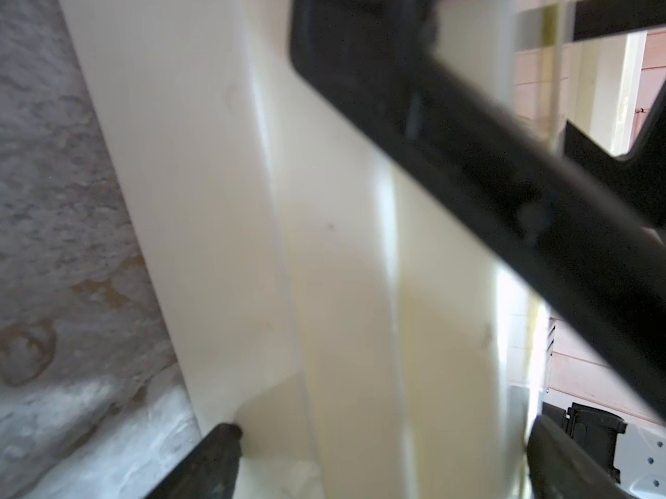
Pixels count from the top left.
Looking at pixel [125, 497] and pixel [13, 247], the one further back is pixel [125, 497].
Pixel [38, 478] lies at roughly 9.6 cm from the camera.
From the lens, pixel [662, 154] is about 9.0 cm away.
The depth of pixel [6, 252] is 8.5 cm.
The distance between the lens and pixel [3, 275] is 8.6 cm.
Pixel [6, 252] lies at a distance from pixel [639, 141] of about 16.8 cm.
